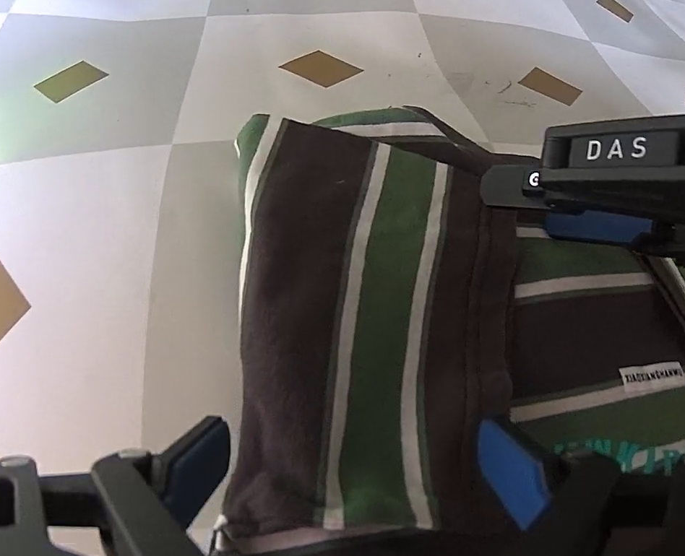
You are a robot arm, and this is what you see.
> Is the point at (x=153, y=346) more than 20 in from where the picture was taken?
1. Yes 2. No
2.
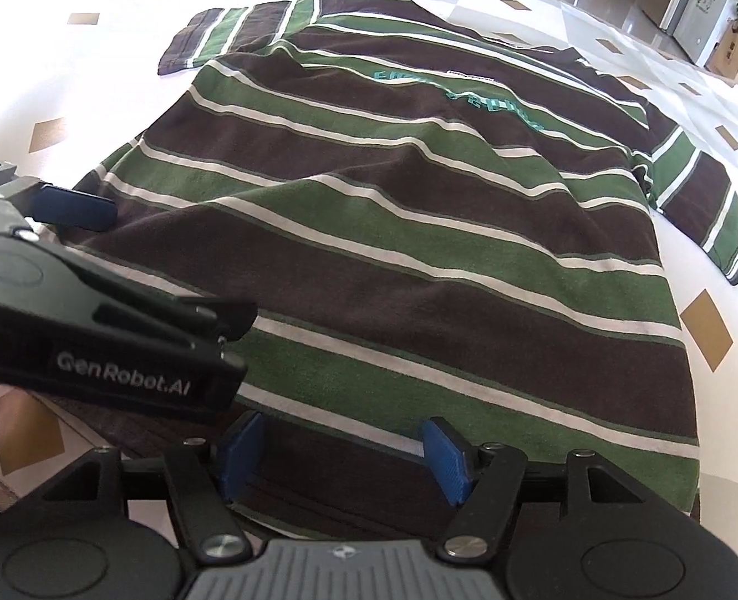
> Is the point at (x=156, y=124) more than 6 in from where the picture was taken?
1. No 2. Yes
2.
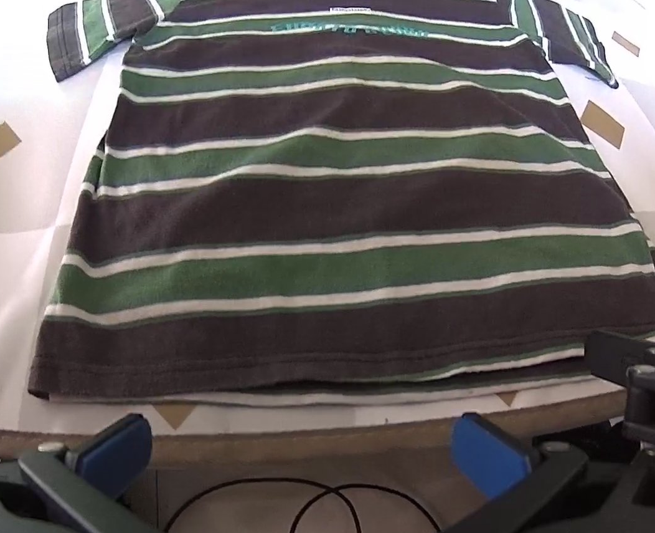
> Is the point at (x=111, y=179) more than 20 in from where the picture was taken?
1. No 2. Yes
1.
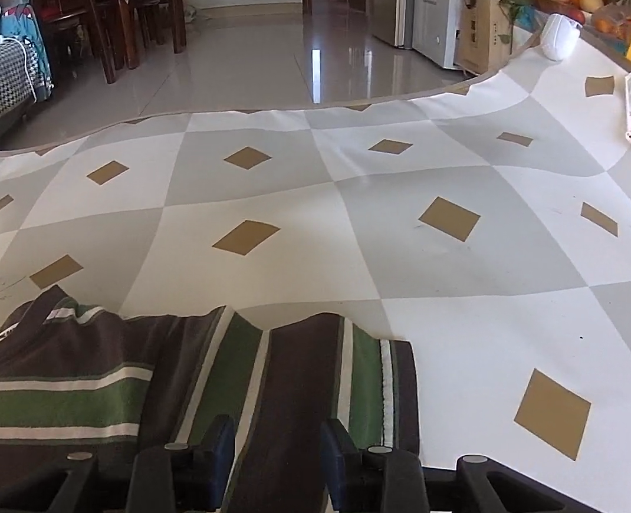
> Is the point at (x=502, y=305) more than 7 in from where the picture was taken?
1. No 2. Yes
2.
